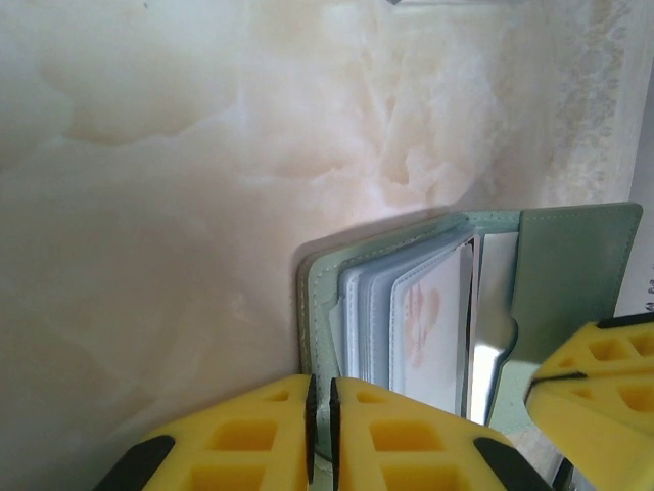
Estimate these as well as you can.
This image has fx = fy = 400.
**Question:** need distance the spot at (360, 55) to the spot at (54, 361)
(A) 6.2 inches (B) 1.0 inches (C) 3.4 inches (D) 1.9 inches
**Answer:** C

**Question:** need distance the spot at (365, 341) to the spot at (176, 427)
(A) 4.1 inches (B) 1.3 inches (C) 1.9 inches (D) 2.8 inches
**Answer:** C

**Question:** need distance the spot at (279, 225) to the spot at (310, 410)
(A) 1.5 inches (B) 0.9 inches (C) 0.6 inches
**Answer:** A

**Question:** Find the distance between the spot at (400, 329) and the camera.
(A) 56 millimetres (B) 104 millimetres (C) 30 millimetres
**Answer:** B

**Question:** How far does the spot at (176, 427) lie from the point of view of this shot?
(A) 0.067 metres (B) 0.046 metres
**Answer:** A

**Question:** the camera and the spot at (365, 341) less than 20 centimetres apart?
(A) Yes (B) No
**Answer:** A

